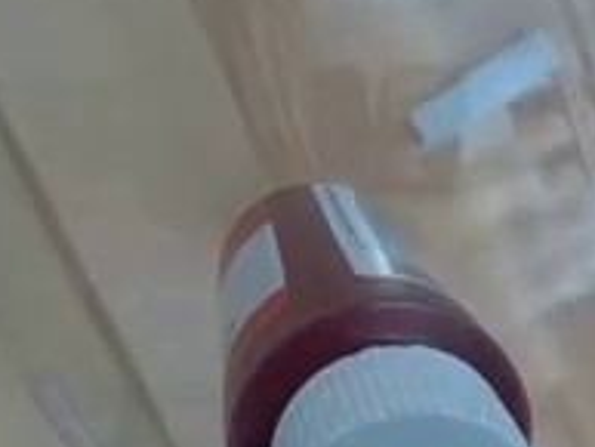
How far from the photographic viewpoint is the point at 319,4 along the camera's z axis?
209 mm

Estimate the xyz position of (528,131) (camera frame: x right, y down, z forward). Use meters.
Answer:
(0.050, -0.019, 0.217)

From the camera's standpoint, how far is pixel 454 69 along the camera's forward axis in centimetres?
21.4

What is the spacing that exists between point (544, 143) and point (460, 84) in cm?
2.2

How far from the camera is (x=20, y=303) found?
0.713 ft

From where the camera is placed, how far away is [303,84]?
21.2 centimetres

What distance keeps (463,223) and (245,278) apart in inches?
3.60

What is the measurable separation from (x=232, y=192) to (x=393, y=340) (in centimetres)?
11.6

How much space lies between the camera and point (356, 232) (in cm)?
14.2

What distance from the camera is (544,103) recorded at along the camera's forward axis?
0.710 ft

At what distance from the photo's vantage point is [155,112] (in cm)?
21.1

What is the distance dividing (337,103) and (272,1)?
2.4 cm

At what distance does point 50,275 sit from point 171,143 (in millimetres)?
39

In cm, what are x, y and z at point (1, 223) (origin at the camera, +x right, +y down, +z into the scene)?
(-6.3, 0.0, 21.4)

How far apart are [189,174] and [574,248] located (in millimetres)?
87

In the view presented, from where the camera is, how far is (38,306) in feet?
0.714

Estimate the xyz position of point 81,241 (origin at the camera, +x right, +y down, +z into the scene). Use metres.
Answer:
(-0.046, 0.004, 0.216)

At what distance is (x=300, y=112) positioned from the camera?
213 millimetres
